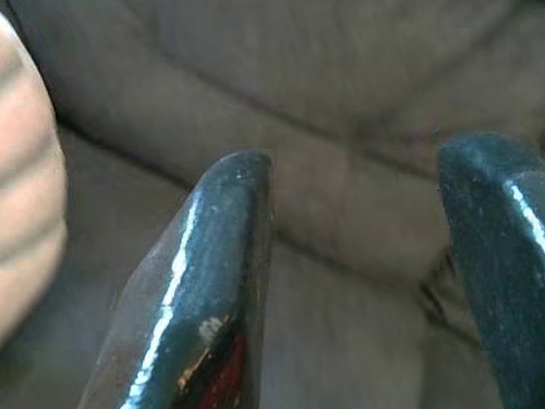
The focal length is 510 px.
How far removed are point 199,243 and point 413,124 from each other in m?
0.432

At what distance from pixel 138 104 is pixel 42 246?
21.4 centimetres

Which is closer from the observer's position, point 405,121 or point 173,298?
point 173,298

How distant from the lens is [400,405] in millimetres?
474

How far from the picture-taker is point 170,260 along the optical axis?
2.51 inches

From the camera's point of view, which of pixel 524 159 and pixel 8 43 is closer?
pixel 524 159

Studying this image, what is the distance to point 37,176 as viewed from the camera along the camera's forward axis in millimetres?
307

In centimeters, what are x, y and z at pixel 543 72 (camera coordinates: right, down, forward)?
(24.3, -11.9, 44.0)

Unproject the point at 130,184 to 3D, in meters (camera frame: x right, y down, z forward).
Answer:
(-0.145, -0.021, 0.512)

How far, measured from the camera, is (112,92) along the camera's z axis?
1.617ft

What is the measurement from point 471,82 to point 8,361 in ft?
1.421

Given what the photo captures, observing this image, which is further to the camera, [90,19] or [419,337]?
[419,337]

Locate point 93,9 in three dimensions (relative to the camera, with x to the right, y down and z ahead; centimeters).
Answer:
(-16.8, -18.3, 45.8)

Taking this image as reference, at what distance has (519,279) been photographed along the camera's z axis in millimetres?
66

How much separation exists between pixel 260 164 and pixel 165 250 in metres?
0.024

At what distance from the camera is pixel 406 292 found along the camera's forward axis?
1.846 feet

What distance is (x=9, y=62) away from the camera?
288 millimetres

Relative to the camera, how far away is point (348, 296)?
525 mm

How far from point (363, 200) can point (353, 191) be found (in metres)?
0.014

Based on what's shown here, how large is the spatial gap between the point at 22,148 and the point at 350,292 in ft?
1.148

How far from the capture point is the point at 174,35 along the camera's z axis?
459 mm

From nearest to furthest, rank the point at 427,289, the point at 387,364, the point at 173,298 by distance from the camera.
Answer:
the point at 173,298 < the point at 387,364 < the point at 427,289

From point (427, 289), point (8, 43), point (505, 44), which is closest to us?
point (8, 43)
